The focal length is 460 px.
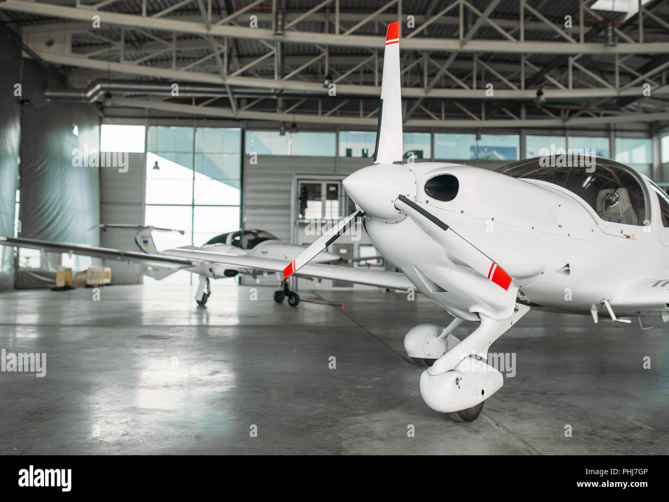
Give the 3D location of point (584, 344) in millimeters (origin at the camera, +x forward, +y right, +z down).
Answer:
(6492, 3491, 1309)

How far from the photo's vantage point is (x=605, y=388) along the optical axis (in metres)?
3.96

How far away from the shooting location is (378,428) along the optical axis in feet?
9.42

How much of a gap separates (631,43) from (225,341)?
13951mm

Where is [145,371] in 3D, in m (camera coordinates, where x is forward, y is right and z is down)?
(4.47, -1.82, 1.16)

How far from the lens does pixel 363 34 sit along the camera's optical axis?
15965mm

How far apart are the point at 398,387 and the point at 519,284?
1.35 m

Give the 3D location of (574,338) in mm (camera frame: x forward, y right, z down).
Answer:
(7181, 3699, 1342)

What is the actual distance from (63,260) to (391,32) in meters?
20.7

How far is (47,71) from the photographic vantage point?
1951cm

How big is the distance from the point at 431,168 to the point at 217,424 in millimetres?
2091

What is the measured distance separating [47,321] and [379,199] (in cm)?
783

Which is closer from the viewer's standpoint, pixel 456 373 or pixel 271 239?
pixel 456 373

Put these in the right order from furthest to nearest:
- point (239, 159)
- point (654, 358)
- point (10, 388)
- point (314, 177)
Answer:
point (239, 159)
point (314, 177)
point (654, 358)
point (10, 388)

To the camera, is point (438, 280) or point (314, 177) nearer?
point (438, 280)

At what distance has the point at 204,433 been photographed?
2.75 meters

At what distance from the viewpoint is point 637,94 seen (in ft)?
52.1

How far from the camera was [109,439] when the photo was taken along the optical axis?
2.61 metres

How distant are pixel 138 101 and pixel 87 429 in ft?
68.9

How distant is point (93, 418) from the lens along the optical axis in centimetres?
300

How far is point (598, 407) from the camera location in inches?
132

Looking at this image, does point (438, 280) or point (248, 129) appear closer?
point (438, 280)

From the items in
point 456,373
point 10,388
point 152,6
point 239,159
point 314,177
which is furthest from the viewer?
point 239,159
